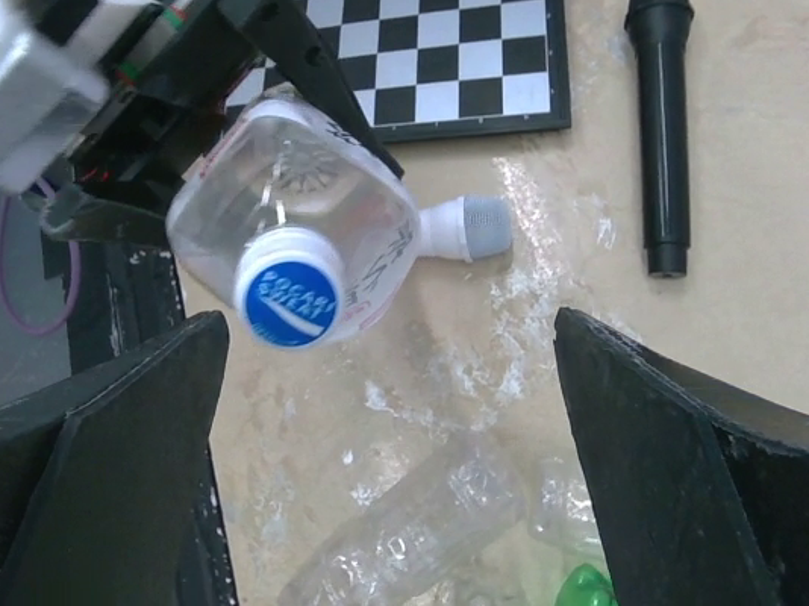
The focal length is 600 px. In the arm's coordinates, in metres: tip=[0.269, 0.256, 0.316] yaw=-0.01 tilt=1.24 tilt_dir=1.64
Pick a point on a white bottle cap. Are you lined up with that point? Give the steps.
White bottle cap: at (288, 288)
Spot straight below the gripper: (491, 420)
Gap right in the picture ~ -0.024 m
Gap up in the picture ~ 0.009 m
Picture right, in the arm's axes = (cos(yaw), sin(yaw)) = (cos(-0.01), sin(-0.01)) = (1.000, -0.010)
Picture up, in the arm's axes = (-sin(yaw), cos(yaw)) = (0.010, 1.000)
Move = gap right * picture right + gap up * picture up = -0.024 * (1.000, -0.010) + 0.009 * (0.010, 1.000) = (-0.024, 0.009) m
Target = tip + move = (0.269, 0.256) + (-0.024, 0.009) = (0.245, 0.265) m
Distance to move = sqrt((-0.024)**2 + 0.009**2) = 0.026 m
Lined up (within 0.02 m)? 0.026 >= 0.02, so no
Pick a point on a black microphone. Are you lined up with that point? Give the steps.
Black microphone: at (659, 8)
Spot straight below the gripper: (491, 420)
Gap right in the picture ~ 0.146 m
Gap up in the picture ~ 0.284 m
Picture right, in the arm's axes = (cos(yaw), sin(yaw)) = (cos(-0.01), sin(-0.01)) = (1.000, -0.010)
Picture up, in the arm's axes = (-sin(yaw), cos(yaw)) = (0.010, 1.000)
Move = gap right * picture right + gap up * picture up = 0.146 * (1.000, -0.010) + 0.284 * (0.010, 1.000) = (0.149, 0.283) m
Target = tip + move = (0.269, 0.256) + (0.149, 0.283) = (0.418, 0.539) m
Distance to move = sqrt(0.149**2 + 0.283**2) = 0.320 m
Lined up (within 0.02 m)? 0.320 >= 0.02, so no
